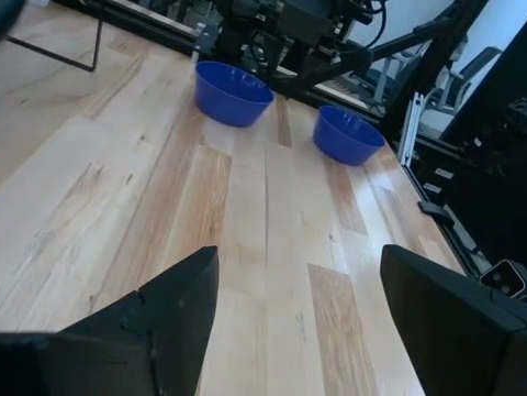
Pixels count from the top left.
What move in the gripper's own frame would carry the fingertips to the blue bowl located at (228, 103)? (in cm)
Left 6.9 cm, then up 1.6 cm, then forward 39.6 cm
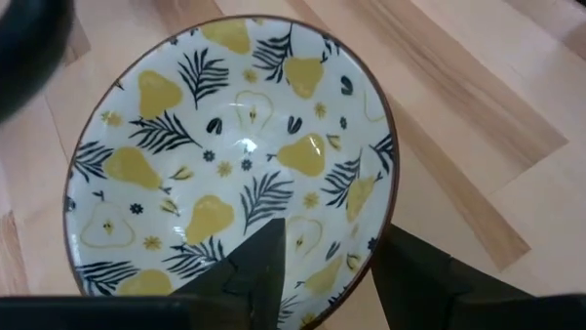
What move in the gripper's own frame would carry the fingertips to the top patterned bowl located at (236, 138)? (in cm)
Left 4.0 cm, then up 2.3 cm, then forward 4.7 cm
